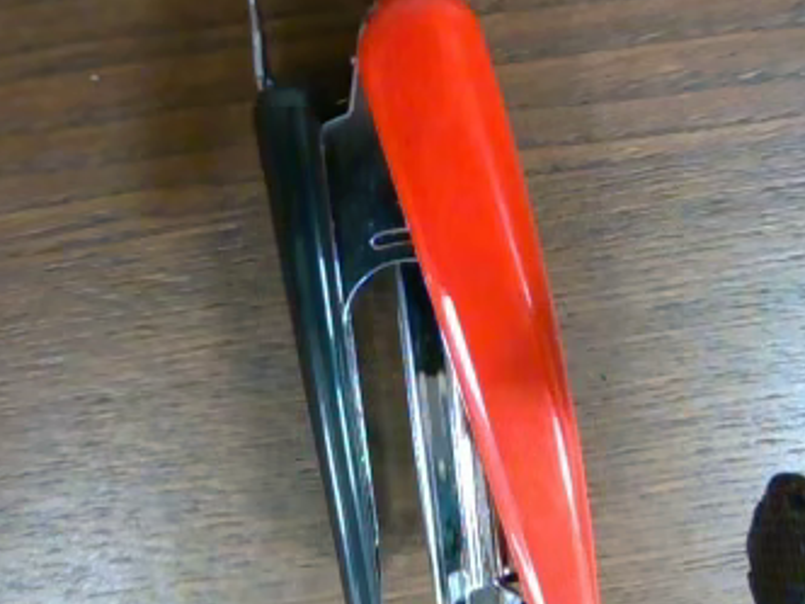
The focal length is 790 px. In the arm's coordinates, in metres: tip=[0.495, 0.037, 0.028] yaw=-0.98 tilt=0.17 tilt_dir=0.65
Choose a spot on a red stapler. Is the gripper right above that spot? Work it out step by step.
Red stapler: at (391, 175)
Spot straight below the gripper: (369, 426)
Error right in the picture ≈ 0.003 m
Error up in the picture ≈ 0.039 m
Picture right, in the arm's axes = (cos(yaw), sin(yaw)) = (cos(-0.98), sin(-0.98)) = (0.557, -0.830)
Picture up, in the arm's axes = (-sin(yaw), cos(yaw)) = (0.830, 0.557)
Move = error right × picture right + error up × picture up = 0.003 × (0.557, -0.830) + 0.039 × (0.830, 0.557) = (0.034, 0.019) m
Target = tip + move = (0.495, 0.037) + (0.034, 0.019) = (0.529, 0.056) m
Distance to move = √(0.034² + 0.019²) = 0.039 m
Lined up (within 0.02 m)? 0.039 ≥ 0.02, so no
